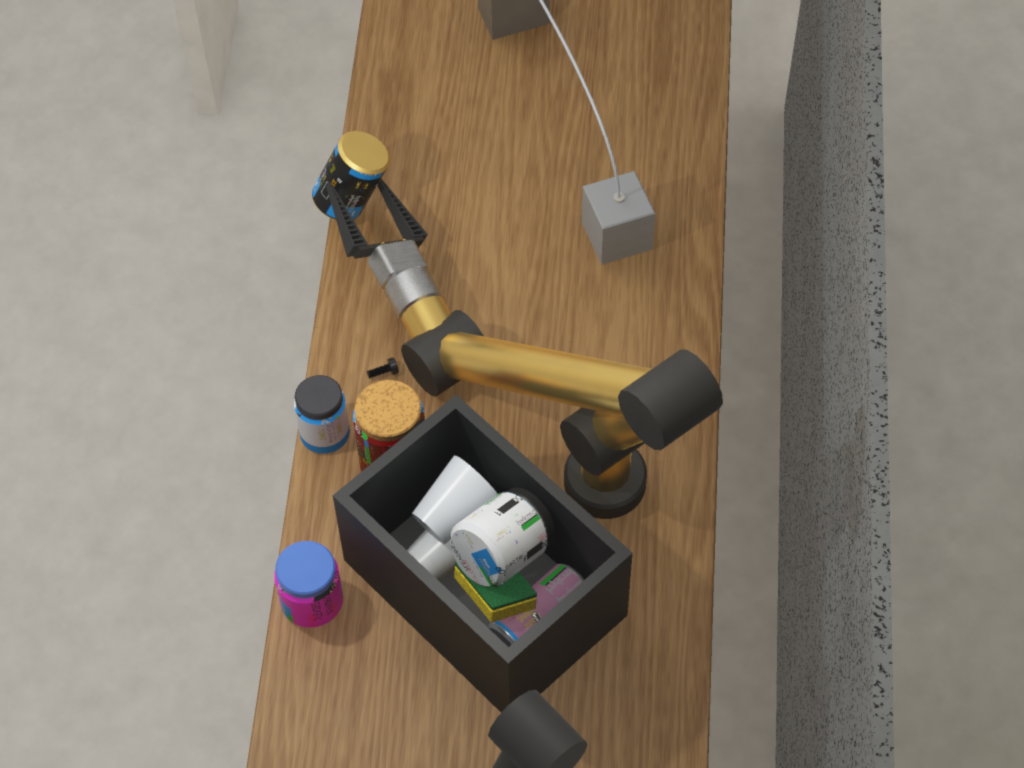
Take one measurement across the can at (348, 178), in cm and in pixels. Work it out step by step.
Physical span ≈ 12.6 cm
Edges: (327, 216), (373, 136)
Span in pixels = √((373 - 327)² + (216 - 136)²) = 92 px
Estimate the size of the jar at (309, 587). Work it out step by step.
Physical span ≈ 10.8 cm
Edges: (300, 542), (317, 626)
Span in pixels = √((317 - 300)² + (626 - 542)²) = 86 px
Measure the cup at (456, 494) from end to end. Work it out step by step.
Physical span ≈ 9.1 cm
Edges: (424, 527), (477, 473)
Span in pixels = √((477 - 424)² + (527 - 473)²) = 76 px
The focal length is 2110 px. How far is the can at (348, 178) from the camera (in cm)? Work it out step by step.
Distance from the camera = focal length · physical span / span in pixels = 2110 · 12.6 / 92 = 289.0 cm
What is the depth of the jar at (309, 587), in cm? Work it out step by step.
Distance from the camera = focal length · physical span / span in pixels = 2110 · 10.8 / 86 = 265.0 cm
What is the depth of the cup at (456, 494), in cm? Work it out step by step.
Distance from the camera = focal length · physical span / span in pixels = 2110 · 9.1 / 76 = 252.6 cm
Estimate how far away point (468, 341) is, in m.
2.65
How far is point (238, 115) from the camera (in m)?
4.04
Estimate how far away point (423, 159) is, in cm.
296.1
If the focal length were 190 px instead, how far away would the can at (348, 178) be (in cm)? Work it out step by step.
Distance from the camera = focal length · physical span / span in pixels = 190 · 12.6 / 92 = 26.0 cm
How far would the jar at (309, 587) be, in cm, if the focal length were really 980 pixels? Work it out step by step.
Distance from the camera = focal length · physical span / span in pixels = 980 · 10.8 / 86 = 123.1 cm
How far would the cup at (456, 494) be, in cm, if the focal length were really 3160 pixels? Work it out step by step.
Distance from the camera = focal length · physical span / span in pixels = 3160 · 9.1 / 76 = 378.4 cm
